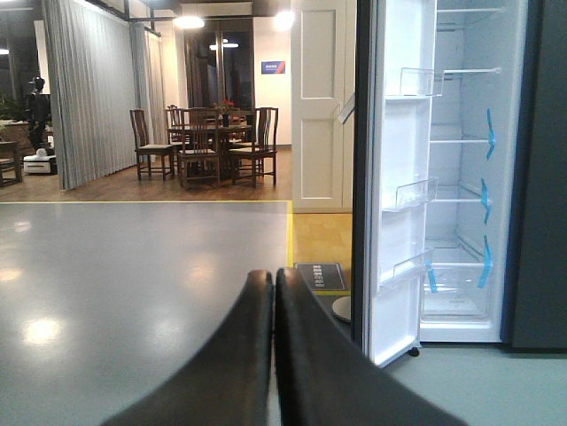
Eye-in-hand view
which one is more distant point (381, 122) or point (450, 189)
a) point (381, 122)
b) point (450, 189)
b)
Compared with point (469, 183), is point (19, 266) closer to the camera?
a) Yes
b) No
b)
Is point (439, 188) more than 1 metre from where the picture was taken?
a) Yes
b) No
a)
